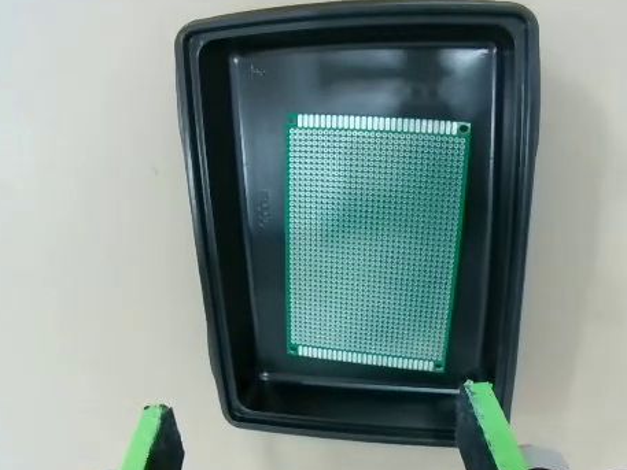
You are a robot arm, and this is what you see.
Query: What distance is pixel 619,370 from the camera at? Report lengths in centimetres.
Result: about 20.8 centimetres
Query: What distance is pixel 18,374 from the camera at? Report lengths in centimetres.
Result: about 30.9 centimetres
Query: What distance is pixel 380,262 from the camera at? Report lengths in centimetres.
Result: about 22.2 centimetres
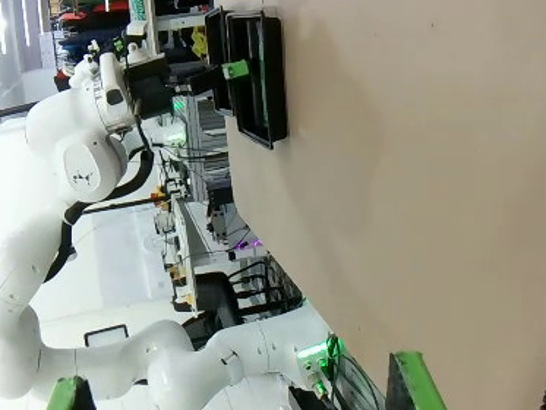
Query: What distance is pixel 393,19 from the camera at? Report lengths in centimetres.
Result: about 41.6 centimetres
Query: What distance is pixel 407,8 from the camera at? Report lengths in centimetres.
Result: about 39.1 centimetres
Query: What distance is pixel 494,170 from the camera at? Report lengths in centimetres.
Result: about 33.4 centimetres
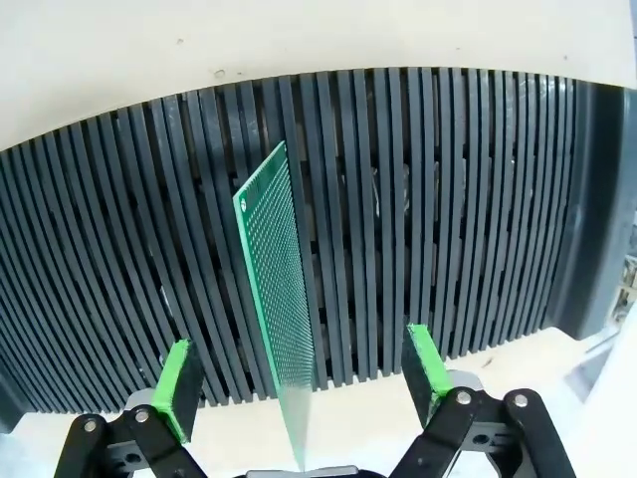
Query: What distance is pixel 113,77 from the camera at? Report lengths in centimetres.
Result: about 13.9 centimetres
Query: What distance is pixel 217,352 from the camera at? Report lengths in centimetres.
Result: about 18.7 centimetres
Query: What distance is pixel 479,270 from the camera at? Report lengths in centimetres.
Result: about 19.0 centimetres
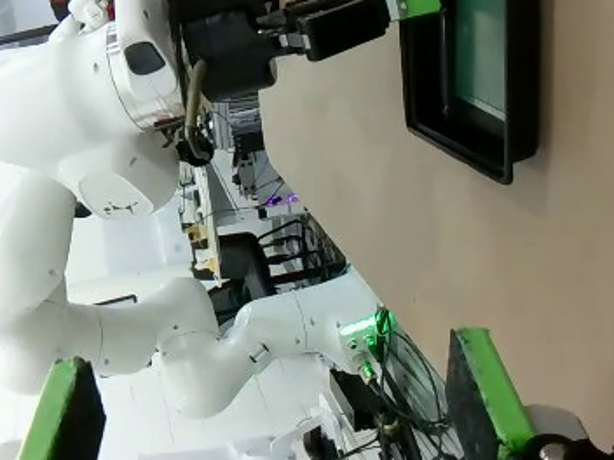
Query: What distance is pixel 164,40 from the camera at? Report lengths in centimetres.
Result: about 38.7 centimetres
Query: What distance is pixel 567,300 from the camera at? Report lengths in centimetres.
Result: about 36.9 centimetres
Query: What distance is pixel 316,326 from the camera at? Report lengths in centimetres.
Result: about 106.2 centimetres
